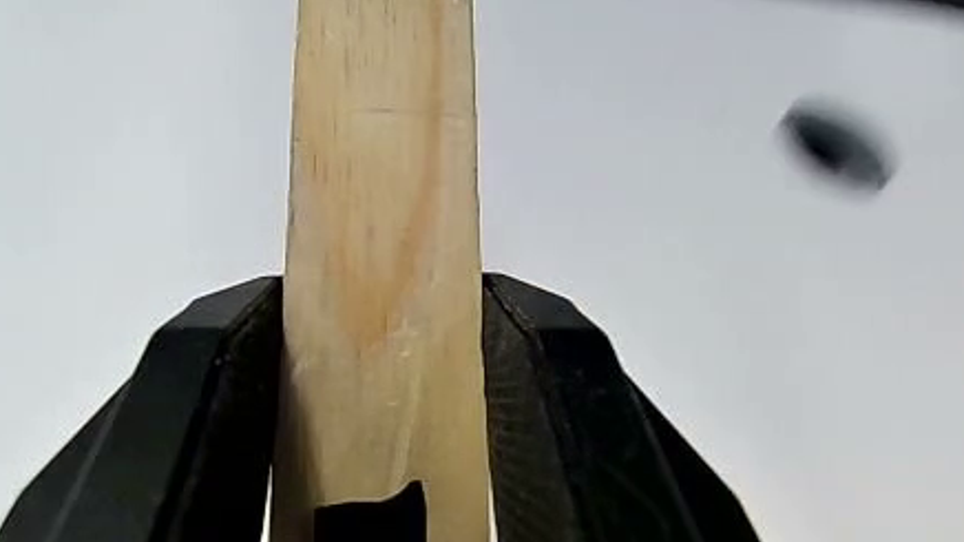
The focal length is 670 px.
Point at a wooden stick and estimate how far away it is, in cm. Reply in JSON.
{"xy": [383, 394], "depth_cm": 8.8}
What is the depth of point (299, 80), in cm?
10.6
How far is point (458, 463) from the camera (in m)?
0.085
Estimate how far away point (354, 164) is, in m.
0.100
